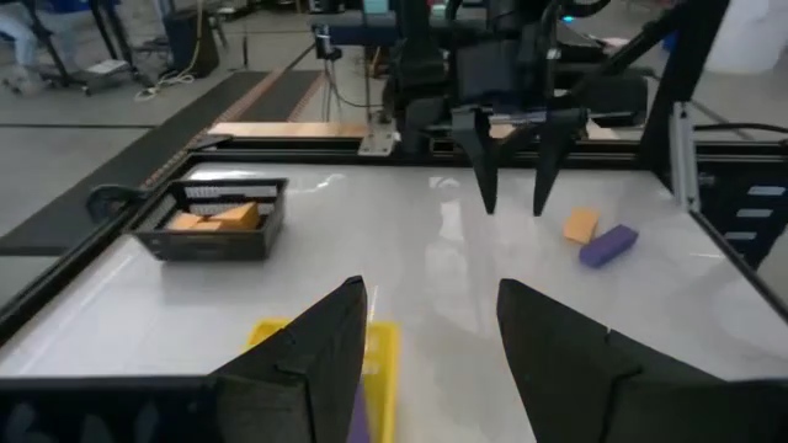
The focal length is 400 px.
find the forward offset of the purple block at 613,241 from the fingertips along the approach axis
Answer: Something like 34.4 centimetres.
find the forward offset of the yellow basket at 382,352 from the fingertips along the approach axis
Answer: Something like 17.5 centimetres.
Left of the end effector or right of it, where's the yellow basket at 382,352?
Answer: That's left.
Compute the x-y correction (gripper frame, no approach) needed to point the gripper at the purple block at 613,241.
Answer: To line the gripper up with the purple block at 613,241 in its own frame, it should move 24.7 centimetres to the right and 12.5 centimetres down.
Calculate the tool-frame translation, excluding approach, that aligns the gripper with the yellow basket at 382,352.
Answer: Shift 2.3 centimetres to the left and 15.4 centimetres down.
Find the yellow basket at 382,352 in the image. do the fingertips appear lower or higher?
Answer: The fingertips are higher in the image.
